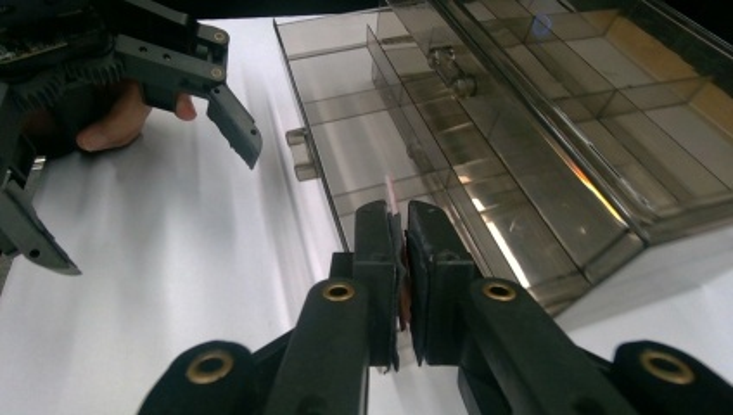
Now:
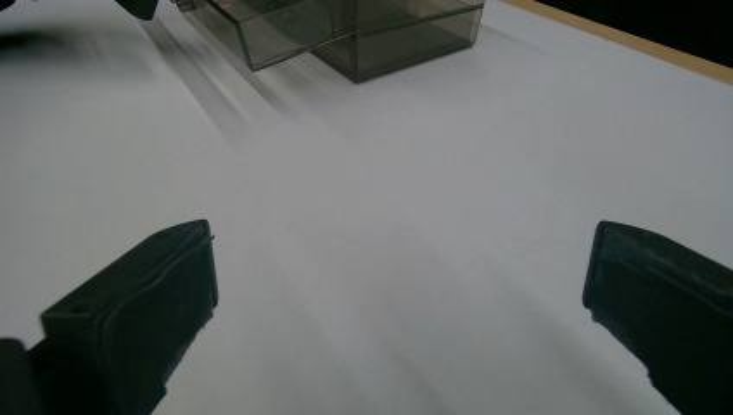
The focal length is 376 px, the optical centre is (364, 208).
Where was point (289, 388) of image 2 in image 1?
out of view
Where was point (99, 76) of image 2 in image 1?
[178, 227]
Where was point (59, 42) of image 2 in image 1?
[151, 133]
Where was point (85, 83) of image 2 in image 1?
[160, 240]
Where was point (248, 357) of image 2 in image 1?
out of view
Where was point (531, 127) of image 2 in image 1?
out of view
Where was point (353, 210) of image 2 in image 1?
out of view
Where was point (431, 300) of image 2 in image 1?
out of view
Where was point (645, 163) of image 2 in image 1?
out of view
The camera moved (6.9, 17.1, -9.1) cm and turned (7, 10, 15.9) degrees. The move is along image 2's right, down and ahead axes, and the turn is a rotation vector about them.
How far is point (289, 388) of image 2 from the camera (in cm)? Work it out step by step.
In image 1: out of view, so can't triangulate
Depth ≈ 13.2 cm
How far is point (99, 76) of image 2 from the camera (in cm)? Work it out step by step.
In image 1: (178, 227)
Lens distortion: small
With the camera's turn undone = (178, 227) rotated by (-7, -10, -15.9) degrees = (104, 345)
Shift in y = 345 - 76 = 269 px
Pixels from centre = 345 - 208 = 137 px
Depth = (focal length * move down - pixels from centre * move ahead) / shift = (376 * 17.1 - 137 * (-9.1)) / 269 = (6429.6 - (-1246.7)) / 269 = 7676.3 / 269 = 28.5 cm
